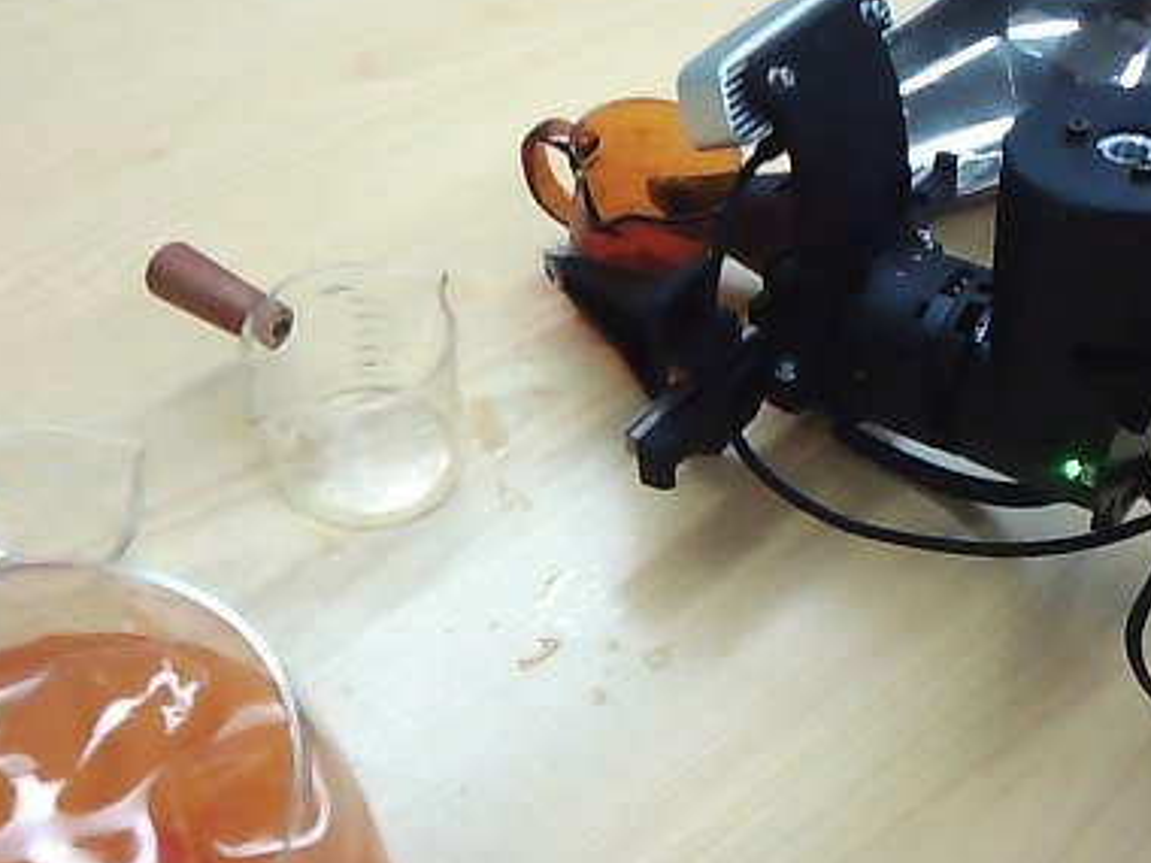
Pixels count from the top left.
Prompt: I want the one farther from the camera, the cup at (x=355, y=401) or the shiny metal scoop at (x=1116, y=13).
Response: I think the shiny metal scoop.

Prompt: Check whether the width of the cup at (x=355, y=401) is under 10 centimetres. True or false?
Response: True

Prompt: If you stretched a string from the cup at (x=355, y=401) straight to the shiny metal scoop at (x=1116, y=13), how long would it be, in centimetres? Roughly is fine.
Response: Estimated: 36 centimetres.

